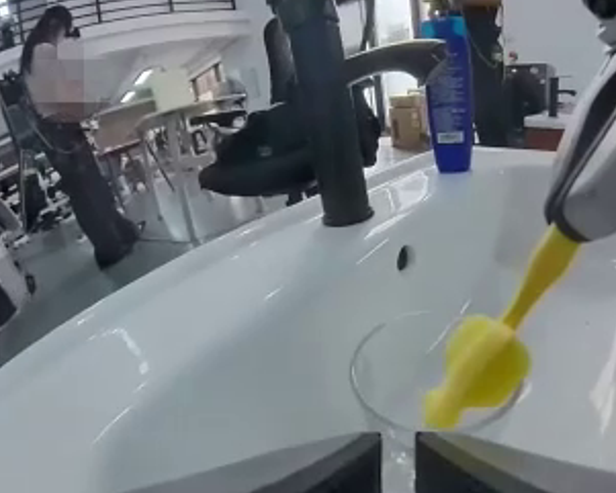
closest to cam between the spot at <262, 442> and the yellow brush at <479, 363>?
yellow brush at <479, 363>
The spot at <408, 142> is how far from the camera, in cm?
345.0
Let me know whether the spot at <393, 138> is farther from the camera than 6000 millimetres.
no
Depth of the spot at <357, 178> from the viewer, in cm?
25.1
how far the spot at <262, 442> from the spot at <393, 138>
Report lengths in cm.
388.5
